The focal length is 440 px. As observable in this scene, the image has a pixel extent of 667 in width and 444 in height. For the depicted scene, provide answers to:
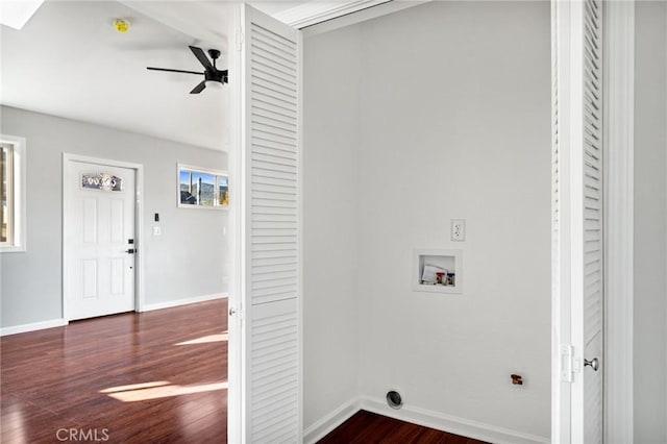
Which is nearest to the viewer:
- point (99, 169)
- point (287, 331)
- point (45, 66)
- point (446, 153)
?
point (287, 331)

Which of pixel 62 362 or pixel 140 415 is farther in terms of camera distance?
pixel 62 362

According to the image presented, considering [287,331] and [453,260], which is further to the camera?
[453,260]

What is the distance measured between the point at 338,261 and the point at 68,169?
4336 millimetres

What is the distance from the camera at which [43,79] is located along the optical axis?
13.1ft

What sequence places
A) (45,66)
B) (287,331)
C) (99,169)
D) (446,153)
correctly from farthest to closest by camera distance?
(99,169) → (45,66) → (446,153) → (287,331)

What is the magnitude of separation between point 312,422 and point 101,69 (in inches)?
133

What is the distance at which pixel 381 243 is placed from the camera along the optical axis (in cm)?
281

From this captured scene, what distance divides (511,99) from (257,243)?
1.57 meters

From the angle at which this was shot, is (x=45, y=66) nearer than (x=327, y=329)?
No

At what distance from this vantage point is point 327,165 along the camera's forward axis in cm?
261

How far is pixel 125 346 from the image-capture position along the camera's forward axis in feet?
14.5

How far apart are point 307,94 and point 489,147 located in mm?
1063

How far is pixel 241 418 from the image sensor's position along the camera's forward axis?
1.89 meters

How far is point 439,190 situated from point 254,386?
149cm

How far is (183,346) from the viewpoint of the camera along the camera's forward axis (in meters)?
4.42

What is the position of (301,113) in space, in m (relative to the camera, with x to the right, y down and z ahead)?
(-0.16, -0.55, 2.22)

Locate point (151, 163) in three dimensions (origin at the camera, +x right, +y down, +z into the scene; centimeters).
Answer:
(-263, -85, 631)

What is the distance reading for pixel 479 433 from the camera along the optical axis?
2463 mm

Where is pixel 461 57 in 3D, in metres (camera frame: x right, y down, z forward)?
(0.74, -0.95, 2.52)

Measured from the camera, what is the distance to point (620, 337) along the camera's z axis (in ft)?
5.14

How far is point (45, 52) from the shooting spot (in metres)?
3.41

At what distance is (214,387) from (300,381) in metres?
1.41
